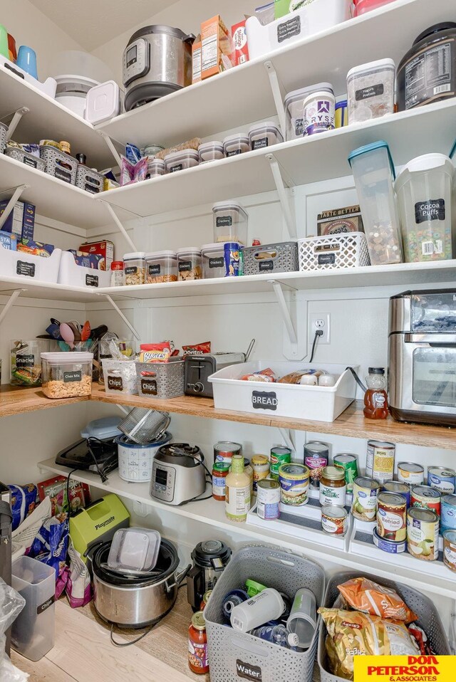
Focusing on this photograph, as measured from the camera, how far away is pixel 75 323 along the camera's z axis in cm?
173

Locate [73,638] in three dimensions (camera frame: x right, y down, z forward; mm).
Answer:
(-616, 1184, 1311)

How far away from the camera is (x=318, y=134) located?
3.27 ft

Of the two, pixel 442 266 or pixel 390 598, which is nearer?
pixel 442 266

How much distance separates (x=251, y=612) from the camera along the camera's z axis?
1135 millimetres

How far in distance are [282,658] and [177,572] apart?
0.83m

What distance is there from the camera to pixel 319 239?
105cm

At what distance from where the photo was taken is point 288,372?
1.35 m

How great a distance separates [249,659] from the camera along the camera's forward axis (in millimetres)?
1033

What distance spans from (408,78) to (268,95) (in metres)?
0.53

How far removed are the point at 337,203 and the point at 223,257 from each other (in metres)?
0.49

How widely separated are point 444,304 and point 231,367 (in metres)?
0.68

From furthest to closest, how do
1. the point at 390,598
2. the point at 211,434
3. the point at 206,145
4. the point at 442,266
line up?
the point at 211,434, the point at 206,145, the point at 390,598, the point at 442,266

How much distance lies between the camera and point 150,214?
5.69 ft

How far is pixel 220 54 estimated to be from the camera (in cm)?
122

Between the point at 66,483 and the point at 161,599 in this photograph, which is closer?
the point at 161,599

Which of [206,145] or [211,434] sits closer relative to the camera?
[206,145]

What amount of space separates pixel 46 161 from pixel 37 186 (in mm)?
115

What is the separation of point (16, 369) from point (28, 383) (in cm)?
8

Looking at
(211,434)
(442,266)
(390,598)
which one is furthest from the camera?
(211,434)

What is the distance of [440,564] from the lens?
3.09 feet

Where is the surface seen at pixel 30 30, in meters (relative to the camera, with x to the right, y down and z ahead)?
(-1.01, -1.59, 1.69)

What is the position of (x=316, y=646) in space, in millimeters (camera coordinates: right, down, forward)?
(287, 989, 1068)
